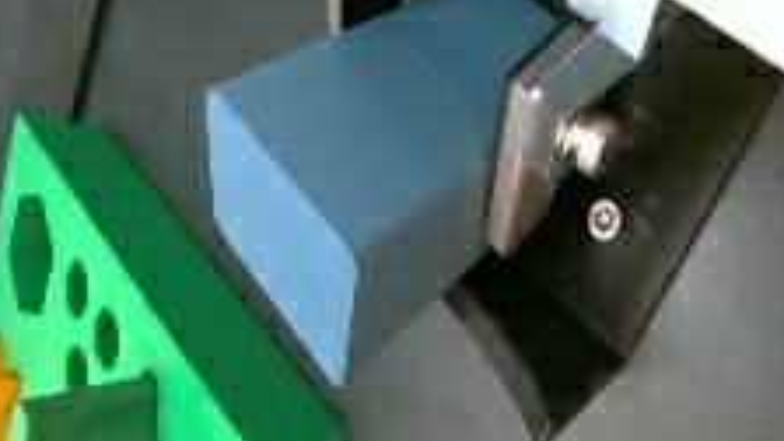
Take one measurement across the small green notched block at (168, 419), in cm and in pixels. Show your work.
Physical size ≈ 12.0 cm
Edges: (20, 403), (344, 438)
Size in pixels = √((344 - 20)² + (438 - 403)²) = 326 px
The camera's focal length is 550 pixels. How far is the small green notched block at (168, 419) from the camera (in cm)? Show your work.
Distance = focal length × physical size / size in pixels = 550 × 12.0 / 326 = 20.2 cm
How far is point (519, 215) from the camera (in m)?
0.136
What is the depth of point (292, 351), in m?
0.257
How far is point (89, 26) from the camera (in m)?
0.336
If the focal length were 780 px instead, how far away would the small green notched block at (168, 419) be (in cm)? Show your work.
Distance = focal length × physical size / size in pixels = 780 × 12.0 / 326 = 28.7 cm
